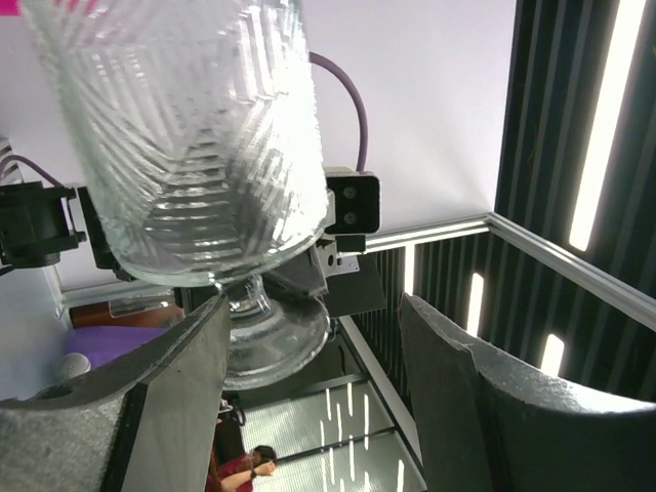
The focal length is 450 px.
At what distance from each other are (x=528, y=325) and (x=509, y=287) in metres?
0.272

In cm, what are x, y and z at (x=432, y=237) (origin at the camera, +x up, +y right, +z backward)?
(1.9, 22.9, -98.3)

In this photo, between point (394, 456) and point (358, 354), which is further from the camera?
point (358, 354)

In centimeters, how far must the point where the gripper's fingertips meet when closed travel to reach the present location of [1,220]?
42.4

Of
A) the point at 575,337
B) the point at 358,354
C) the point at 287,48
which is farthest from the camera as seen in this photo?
the point at 358,354

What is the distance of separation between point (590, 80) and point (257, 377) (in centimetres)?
259.7

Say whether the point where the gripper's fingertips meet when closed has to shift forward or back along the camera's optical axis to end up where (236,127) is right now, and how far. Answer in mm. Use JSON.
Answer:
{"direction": "back", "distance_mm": 42}

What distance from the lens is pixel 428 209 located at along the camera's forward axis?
980 mm

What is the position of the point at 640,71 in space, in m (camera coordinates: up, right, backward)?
(0.755, 1.348, -1.924)

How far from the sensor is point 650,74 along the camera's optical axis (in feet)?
6.205

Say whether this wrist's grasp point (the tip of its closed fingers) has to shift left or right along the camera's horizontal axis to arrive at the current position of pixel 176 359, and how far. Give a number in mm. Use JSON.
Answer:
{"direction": "left", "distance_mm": 26}

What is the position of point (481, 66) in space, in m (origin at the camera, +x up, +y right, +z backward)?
(0.356, 0.303, -0.880)

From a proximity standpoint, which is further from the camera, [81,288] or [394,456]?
[394,456]

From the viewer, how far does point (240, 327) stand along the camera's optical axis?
0.482 feet

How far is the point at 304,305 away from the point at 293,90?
80 mm

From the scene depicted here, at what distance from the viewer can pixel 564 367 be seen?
266.2 cm

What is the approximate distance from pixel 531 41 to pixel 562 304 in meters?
1.508

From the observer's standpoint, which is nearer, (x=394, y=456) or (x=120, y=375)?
(x=120, y=375)

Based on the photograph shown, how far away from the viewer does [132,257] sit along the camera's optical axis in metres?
0.120

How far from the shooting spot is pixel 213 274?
0.120m

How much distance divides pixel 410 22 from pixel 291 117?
797 millimetres

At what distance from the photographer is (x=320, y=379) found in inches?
189.86

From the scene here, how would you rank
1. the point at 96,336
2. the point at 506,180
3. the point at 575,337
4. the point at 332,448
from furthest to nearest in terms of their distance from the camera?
the point at 332,448
the point at 506,180
the point at 575,337
the point at 96,336

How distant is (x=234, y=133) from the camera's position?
108mm

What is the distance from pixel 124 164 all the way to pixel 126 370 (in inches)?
1.99

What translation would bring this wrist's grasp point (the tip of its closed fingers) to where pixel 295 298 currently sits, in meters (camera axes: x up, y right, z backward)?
(-0.001, -0.008, -0.017)

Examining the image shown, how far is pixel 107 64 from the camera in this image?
0.096 meters
